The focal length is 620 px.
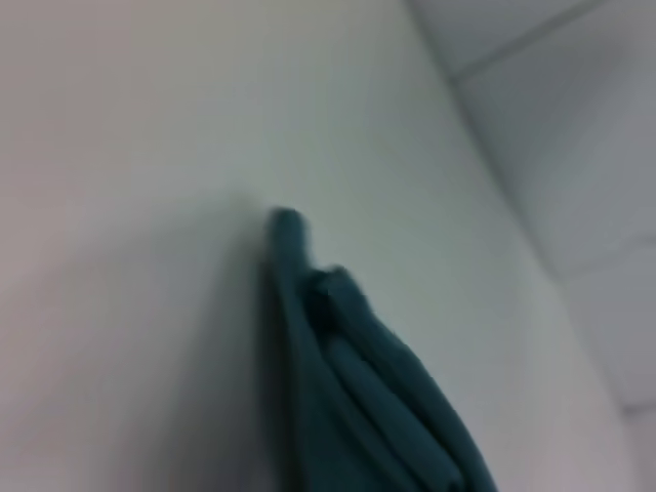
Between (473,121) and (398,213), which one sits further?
(473,121)

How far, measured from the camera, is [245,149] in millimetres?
344

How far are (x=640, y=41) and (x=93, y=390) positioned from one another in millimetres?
897

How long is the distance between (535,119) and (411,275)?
56.2 cm

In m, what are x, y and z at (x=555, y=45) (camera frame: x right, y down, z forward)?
(0.330, -0.289, 0.889)

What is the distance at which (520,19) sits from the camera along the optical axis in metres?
0.885

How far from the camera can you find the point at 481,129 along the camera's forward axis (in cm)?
96.7

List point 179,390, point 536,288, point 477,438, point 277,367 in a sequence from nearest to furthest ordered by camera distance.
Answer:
point 179,390, point 277,367, point 477,438, point 536,288

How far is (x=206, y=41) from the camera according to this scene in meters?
0.355

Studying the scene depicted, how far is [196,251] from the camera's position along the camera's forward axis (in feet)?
0.890

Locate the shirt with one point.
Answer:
(350, 390)

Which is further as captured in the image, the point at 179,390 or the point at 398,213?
the point at 398,213

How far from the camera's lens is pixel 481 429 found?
0.487 metres

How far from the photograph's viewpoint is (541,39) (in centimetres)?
89.0

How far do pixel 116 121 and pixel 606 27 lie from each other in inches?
31.71

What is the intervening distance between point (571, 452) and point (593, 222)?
0.435m

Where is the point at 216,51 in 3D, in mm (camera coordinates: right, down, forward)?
(-59, -114, 360)

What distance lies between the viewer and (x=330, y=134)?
0.461 metres
